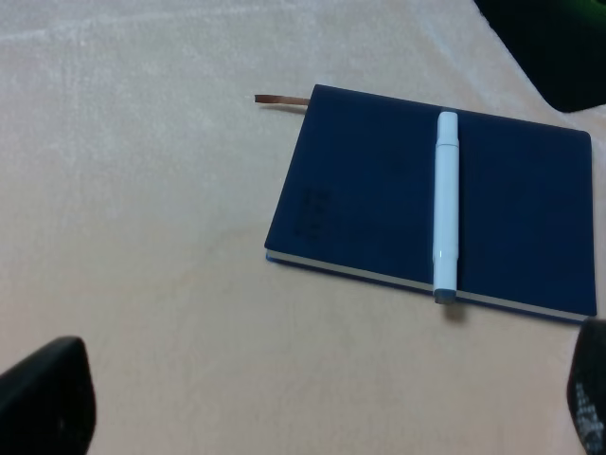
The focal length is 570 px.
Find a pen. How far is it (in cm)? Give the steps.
Position in the image: (447, 144)
Edge pixels: (433, 207), (458, 207)
Size in the image = 458 - 433 = 25 px
Physical size ≈ 1.6 cm
Distance from the camera = focal length · physical size / size in the image = 570 · 1.6 / 25 = 36.5 cm
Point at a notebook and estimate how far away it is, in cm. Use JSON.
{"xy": [354, 215], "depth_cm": 38.3}
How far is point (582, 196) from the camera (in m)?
0.399
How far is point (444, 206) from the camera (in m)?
0.374
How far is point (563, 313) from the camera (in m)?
0.354
